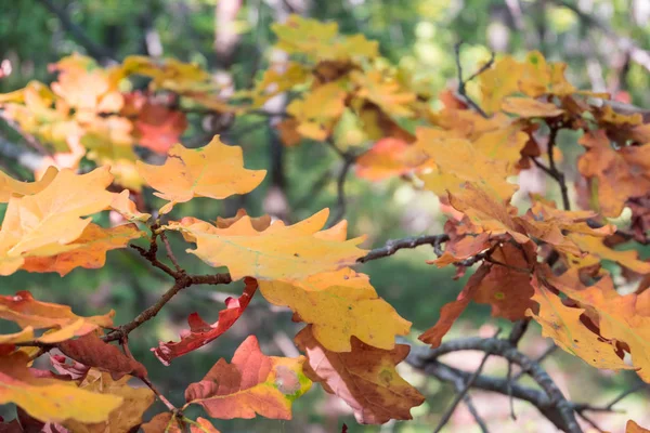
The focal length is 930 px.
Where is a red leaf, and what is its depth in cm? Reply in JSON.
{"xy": [206, 329], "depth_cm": 58.0}
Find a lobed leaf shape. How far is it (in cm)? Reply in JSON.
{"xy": [271, 248], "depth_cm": 52.3}
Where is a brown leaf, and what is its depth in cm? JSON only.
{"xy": [362, 378], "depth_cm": 59.0}
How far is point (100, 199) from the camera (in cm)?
53.8
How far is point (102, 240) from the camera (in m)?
0.559
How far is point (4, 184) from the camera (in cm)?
56.8
